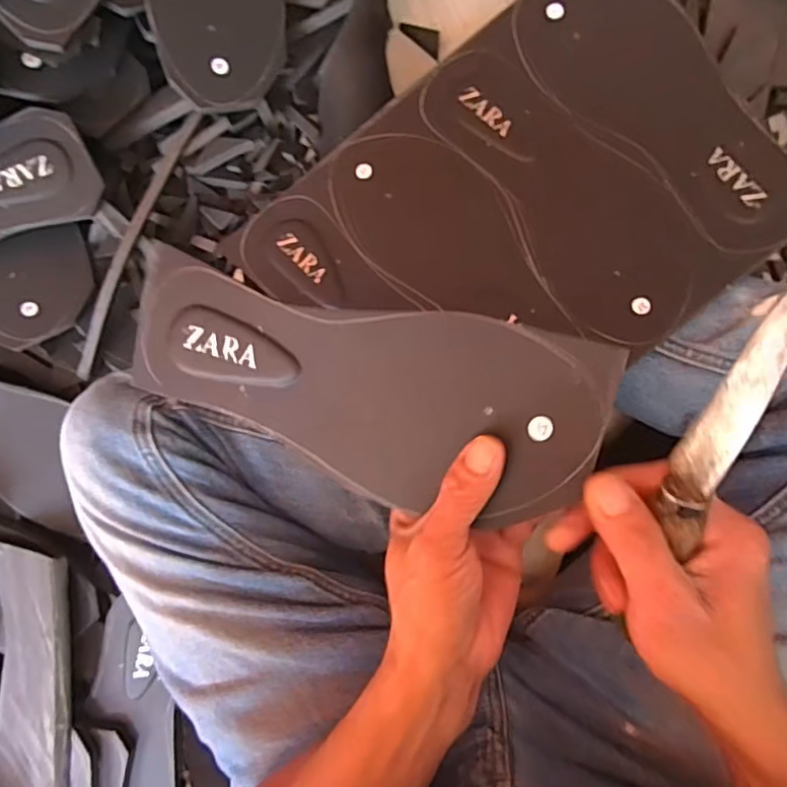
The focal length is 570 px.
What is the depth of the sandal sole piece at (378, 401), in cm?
29.1
